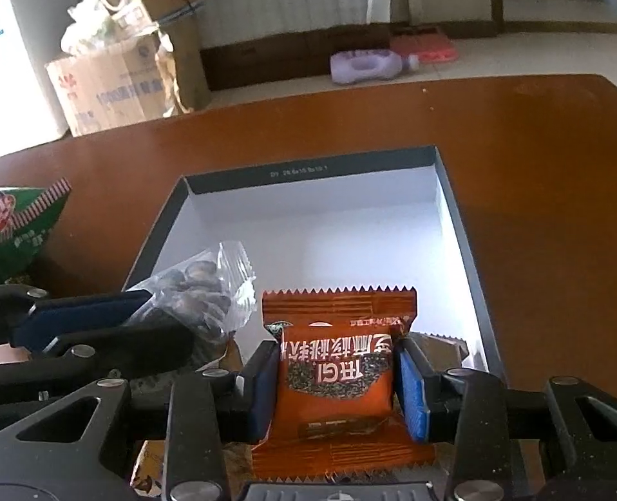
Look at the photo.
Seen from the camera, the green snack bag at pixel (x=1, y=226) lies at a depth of 28.2 cm.
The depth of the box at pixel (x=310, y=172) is 30.8 cm.
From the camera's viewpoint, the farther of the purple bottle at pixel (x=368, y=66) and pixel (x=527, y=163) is the purple bottle at pixel (x=368, y=66).
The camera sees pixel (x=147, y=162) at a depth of 44.2 cm.
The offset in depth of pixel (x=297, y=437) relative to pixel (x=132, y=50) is -128.9 cm.
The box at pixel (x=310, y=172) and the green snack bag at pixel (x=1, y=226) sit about 21.9 cm from each other.
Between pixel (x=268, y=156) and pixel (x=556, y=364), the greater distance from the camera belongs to pixel (x=268, y=156).
